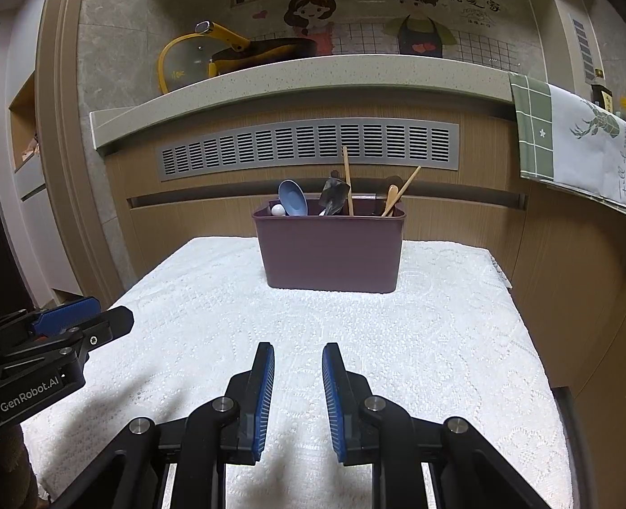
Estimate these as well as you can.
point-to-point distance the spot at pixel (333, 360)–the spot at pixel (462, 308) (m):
0.274
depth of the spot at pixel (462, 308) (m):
0.307
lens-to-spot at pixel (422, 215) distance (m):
0.455
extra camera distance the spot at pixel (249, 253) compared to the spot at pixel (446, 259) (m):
0.068
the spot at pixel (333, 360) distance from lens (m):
0.103
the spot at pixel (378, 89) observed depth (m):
0.383
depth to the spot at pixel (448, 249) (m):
0.438
